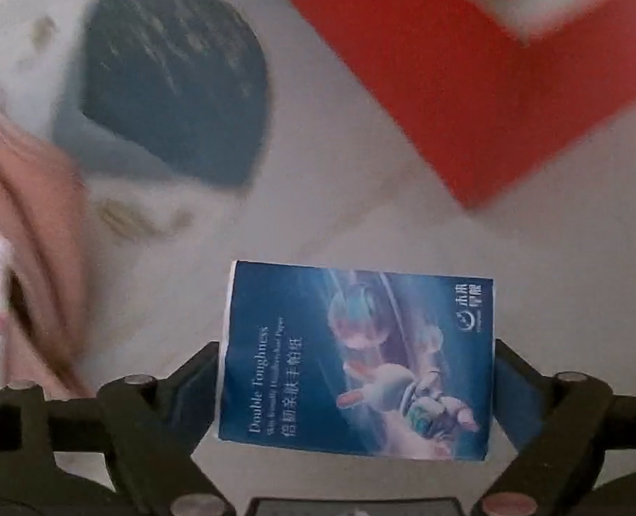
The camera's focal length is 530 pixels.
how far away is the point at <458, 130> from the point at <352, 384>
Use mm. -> Straight line: 105 mm.
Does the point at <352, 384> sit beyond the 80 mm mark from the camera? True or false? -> true
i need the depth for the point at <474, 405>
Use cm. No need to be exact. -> It's about 11 cm away.
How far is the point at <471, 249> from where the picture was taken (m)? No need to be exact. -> About 0.21 m.
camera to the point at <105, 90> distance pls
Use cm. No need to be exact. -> Approximately 26 cm.
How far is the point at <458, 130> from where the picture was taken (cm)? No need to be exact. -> Roughly 18 cm.
